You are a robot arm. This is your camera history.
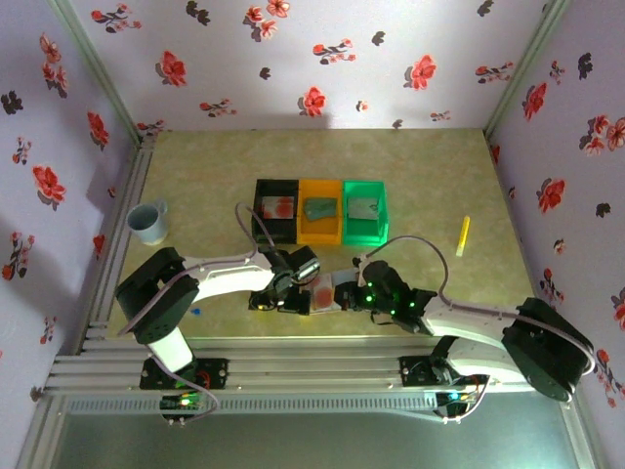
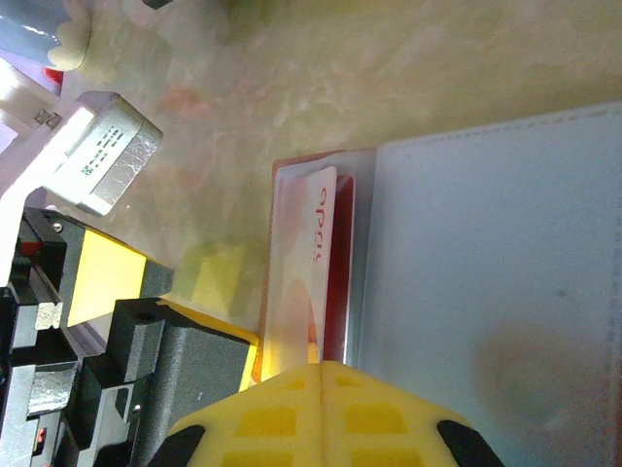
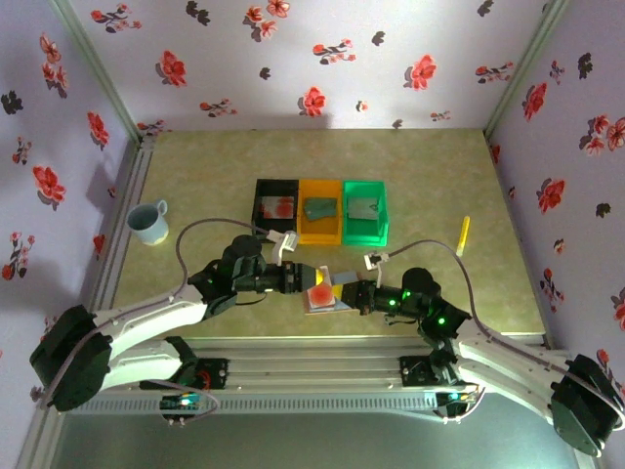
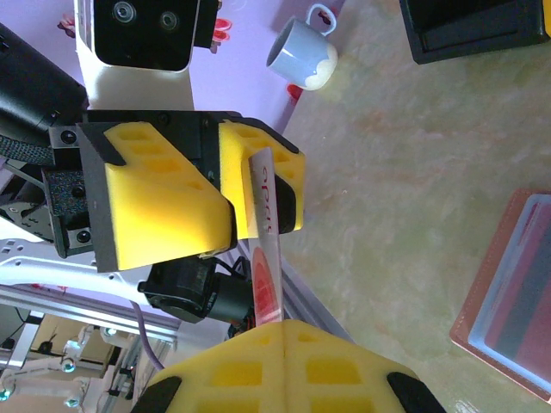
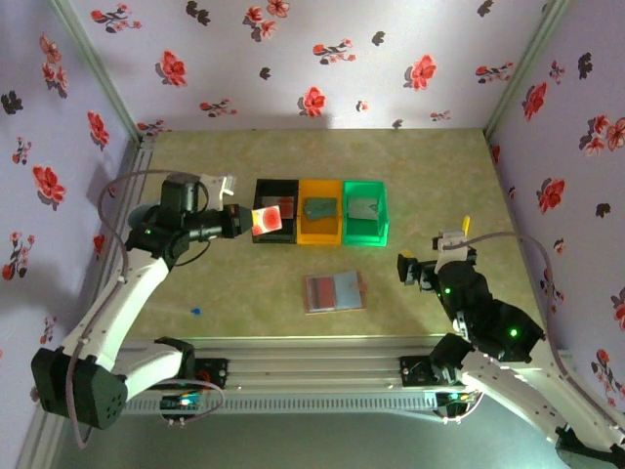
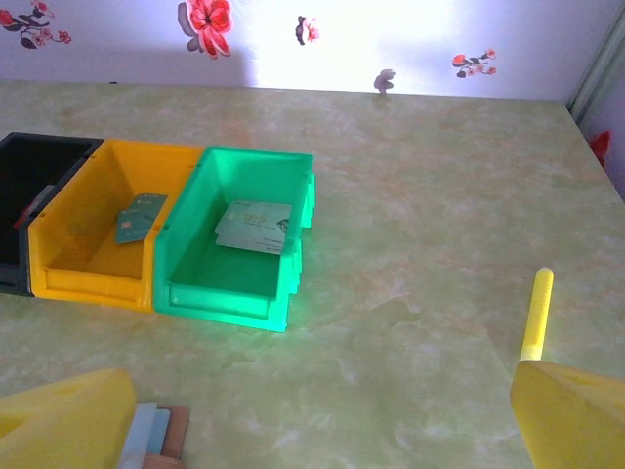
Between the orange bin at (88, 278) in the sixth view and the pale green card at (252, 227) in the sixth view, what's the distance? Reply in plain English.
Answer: About 16.7 cm apart.
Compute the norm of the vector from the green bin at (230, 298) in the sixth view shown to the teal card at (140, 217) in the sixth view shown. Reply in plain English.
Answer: 18.8 cm
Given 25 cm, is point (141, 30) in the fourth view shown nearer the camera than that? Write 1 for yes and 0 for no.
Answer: 1
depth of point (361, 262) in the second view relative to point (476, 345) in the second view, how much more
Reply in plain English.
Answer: I'd say 2.6 cm.
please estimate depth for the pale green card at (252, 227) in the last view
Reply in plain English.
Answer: That's 42.7 cm.
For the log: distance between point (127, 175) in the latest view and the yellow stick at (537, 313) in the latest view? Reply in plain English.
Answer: roughly 46.8 cm
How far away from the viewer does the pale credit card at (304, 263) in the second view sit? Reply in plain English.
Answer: Depth: 13.9 cm.
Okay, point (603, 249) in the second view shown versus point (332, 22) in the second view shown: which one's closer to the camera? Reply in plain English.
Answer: Should be point (603, 249) in the second view shown.
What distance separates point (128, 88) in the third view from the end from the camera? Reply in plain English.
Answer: About 15.1 cm.
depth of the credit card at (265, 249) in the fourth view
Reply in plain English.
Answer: About 10.8 cm.
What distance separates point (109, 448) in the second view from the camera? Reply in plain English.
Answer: Its depth is about 12.3 cm.
